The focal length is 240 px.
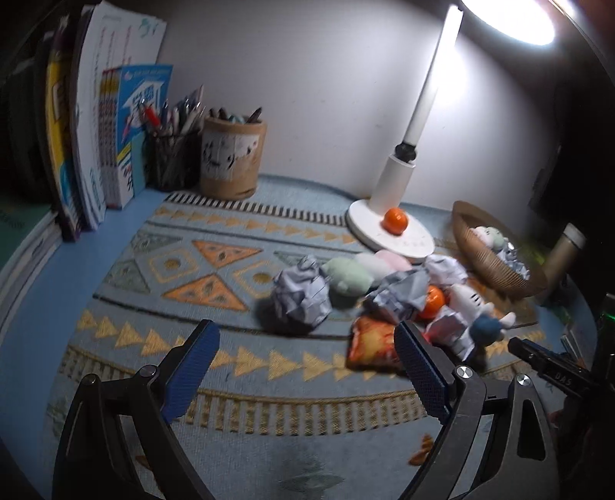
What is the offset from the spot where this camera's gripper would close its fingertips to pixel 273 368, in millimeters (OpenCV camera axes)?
(-25, 53, 40)

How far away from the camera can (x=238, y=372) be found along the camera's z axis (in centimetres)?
16.1

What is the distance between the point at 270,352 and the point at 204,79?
0.410 m

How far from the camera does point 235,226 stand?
298 millimetres

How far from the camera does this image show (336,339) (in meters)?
0.205

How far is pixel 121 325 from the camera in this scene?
15.5 cm

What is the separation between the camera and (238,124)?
26.7 centimetres

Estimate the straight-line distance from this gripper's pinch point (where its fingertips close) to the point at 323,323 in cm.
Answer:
9.0

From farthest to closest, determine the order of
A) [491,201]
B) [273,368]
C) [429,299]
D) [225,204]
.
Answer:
[491,201] > [225,204] > [429,299] > [273,368]

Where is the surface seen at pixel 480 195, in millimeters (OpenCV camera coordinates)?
(420, -146, 437)

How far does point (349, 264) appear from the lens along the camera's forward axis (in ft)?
0.789

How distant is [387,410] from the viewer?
156 millimetres

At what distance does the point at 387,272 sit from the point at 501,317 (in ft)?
0.797

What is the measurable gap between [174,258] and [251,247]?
92 millimetres

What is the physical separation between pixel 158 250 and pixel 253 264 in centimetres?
11.4

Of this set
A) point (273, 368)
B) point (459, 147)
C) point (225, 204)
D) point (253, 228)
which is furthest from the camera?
point (459, 147)

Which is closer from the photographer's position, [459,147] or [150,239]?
[150,239]

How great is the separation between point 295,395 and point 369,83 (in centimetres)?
43.4

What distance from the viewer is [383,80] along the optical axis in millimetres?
299

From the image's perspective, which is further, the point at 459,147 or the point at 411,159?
the point at 459,147

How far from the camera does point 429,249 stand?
338mm

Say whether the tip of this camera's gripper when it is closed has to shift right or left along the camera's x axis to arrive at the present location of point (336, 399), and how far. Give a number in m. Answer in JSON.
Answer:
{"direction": "right", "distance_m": 0.025}

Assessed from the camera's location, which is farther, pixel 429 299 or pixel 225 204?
pixel 225 204

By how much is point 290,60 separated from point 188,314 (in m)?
0.382

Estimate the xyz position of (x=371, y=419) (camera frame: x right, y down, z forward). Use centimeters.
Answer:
(5.3, 12.8, 14.9)

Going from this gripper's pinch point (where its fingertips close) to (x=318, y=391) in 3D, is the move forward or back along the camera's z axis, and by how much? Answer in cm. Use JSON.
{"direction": "forward", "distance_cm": 3.2}

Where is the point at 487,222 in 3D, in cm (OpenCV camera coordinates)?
(44.4, -8.3, 44.6)
